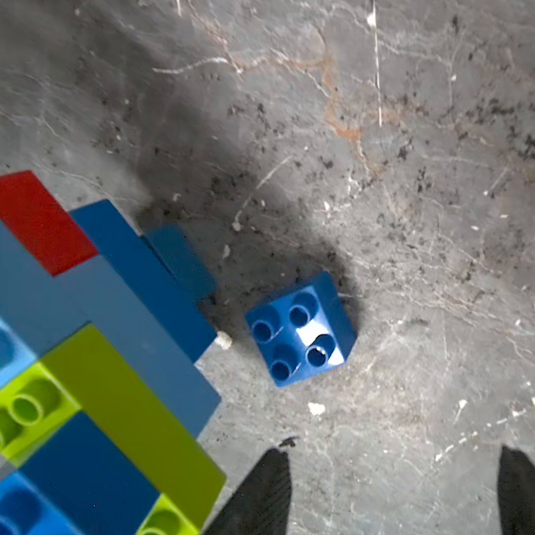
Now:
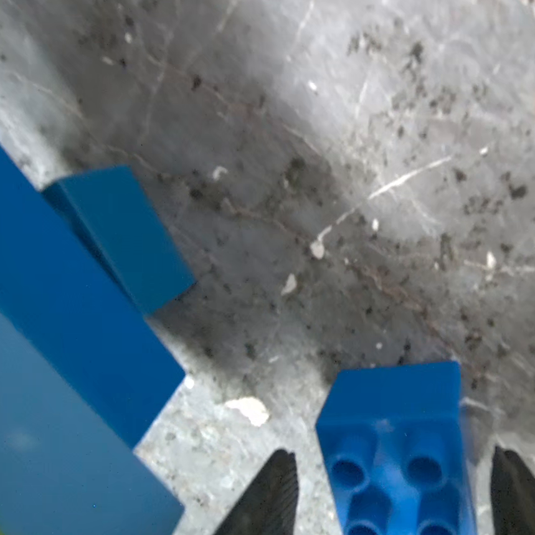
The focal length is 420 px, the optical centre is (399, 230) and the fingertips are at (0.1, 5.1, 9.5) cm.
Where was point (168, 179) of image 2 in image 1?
[150, 207]
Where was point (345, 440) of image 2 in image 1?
[258, 313]
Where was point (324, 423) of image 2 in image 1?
[249, 314]
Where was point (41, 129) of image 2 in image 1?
[77, 198]
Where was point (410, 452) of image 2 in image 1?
[291, 309]
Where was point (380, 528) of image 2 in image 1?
[290, 365]
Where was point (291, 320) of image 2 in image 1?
[231, 273]
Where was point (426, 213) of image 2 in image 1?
[287, 189]
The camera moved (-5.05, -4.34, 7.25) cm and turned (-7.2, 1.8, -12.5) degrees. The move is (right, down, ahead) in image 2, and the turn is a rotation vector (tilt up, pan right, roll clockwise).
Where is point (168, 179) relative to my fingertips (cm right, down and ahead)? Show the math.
Same point in image 1: (150, 207)
Lens distortion: small
With the camera's turn undone = (150, 207) rotated by (7.2, -1.8, 12.5) degrees = (143, 95)
Parallax in y = 95 - 179 = -84 px
Pixels from centre = 95 - 230 = -135 px
Depth = (focal length * move down - pixels from centre * move ahead) / parallax = (420 * (-4.34) - (-135) * 7.25) / (-84) = (-1822.8 - (-978.75)) / (-84) = -844.05 / (-84) = 10.0 cm
Right of the camera = (x - centre x) * depth / focal length = (168 - 399) * 10.0 / 420 = -5.5 cm
Down from the camera = (y - centre y) * depth / focal length = (179 - 230) * 10.0 / 420 = -1.2 cm
From the fingertips = (right, down, depth) - fingertips = (-5.5, -1.2, 10.0) - (0.1, 5.1, 9.5) = (-5.6, -6.3, 0.5) cm
Would the fingertips close on that exact spot? no
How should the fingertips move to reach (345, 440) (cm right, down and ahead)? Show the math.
Same point in image 1: (258, 313)
Lens distortion: small
With the camera's turn undone = (258, 313) rotated by (7.2, -1.8, 12.5) degrees = (236, 227)
Parallax in y = 227 - 440 = -213 px
Pixels from centre = 227 - 230 = -3 px
Depth = (focal length * move down - pixels from centre * move ahead) / parallax = (420 * (-4.34) - (-3) * 7.25) / (-213) = (-1822.8 - (-21.75)) / (-213) = -1801.05 / (-213) = 8.5 cm
Right of the camera ≈ -1.1 cm
Down from the camera ≈ 3.9 cm
From the fingertips = (right, down, depth) - fingertips = (-1.1, 3.9, 8.5) - (0.1, 5.1, 9.5) = (-1.2, -1.2, -1.0) cm
Would the fingertips close on that exact spot? maybe
